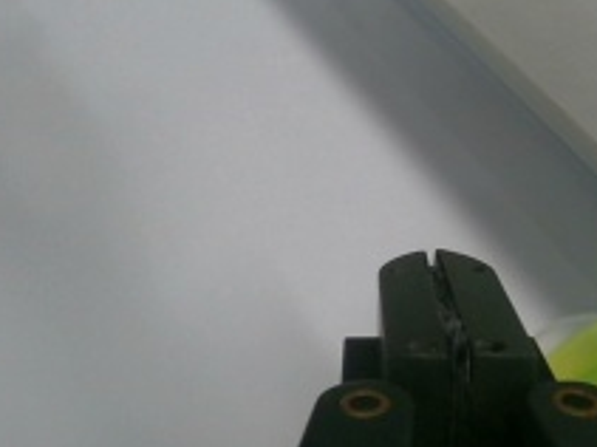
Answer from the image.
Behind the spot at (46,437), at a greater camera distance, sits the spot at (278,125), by 3.3 cm.
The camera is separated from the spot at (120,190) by 21.1 cm.
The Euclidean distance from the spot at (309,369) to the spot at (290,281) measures 2.8 cm.
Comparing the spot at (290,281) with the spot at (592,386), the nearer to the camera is the spot at (592,386).
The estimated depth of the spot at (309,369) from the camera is 17.3 cm.
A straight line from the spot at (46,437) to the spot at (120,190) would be 7.9 cm long.
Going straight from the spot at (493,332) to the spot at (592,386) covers 1.5 cm.
